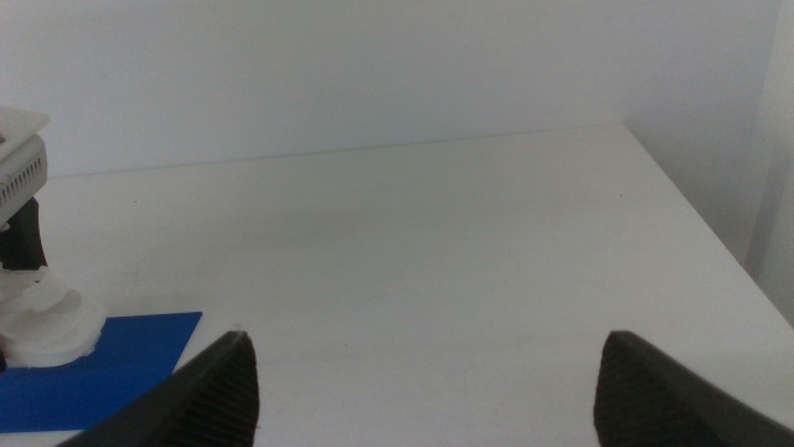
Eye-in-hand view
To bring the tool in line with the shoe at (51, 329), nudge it left.
